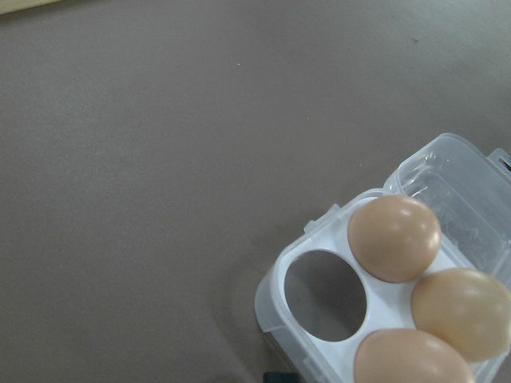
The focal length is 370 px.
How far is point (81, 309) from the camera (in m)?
0.165
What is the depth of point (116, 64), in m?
0.242
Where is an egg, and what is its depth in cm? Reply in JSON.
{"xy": [394, 233], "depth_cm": 16.7}
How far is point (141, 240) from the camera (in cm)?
18.8
